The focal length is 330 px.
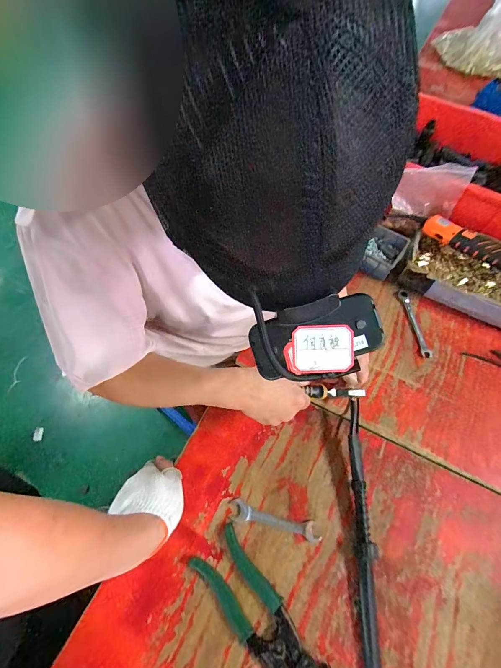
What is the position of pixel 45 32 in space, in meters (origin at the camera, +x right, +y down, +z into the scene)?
(-0.856, -1.259, 1.373)

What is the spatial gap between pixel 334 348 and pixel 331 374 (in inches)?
0.94

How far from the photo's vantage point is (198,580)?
454mm

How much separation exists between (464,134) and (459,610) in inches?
37.09

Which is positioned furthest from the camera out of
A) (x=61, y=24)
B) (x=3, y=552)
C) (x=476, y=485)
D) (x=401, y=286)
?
(x=61, y=24)

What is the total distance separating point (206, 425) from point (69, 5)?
5.273 feet

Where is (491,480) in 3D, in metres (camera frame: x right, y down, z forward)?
(0.389, 0.236, 0.529)

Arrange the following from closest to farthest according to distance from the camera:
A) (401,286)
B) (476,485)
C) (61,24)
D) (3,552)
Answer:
(3,552) < (476,485) < (401,286) < (61,24)

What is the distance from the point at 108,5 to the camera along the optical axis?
1.074 metres

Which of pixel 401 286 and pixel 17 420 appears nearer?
pixel 401 286

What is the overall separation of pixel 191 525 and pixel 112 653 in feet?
0.537

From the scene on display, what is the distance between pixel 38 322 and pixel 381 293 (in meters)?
1.555

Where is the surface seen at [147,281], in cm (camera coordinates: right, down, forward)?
(-13.3, -6.7, 42.3)

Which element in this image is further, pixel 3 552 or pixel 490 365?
pixel 490 365

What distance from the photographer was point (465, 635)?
0.427 meters

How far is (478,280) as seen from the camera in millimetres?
687

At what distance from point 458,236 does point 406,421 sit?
0.399 metres

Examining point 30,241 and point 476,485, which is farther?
point 476,485

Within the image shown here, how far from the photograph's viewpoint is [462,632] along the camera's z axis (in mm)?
428

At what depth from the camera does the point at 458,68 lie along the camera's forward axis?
1087 mm

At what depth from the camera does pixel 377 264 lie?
2.215 feet

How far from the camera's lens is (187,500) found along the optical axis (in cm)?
50.8

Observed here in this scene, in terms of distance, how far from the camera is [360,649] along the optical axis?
1.370ft
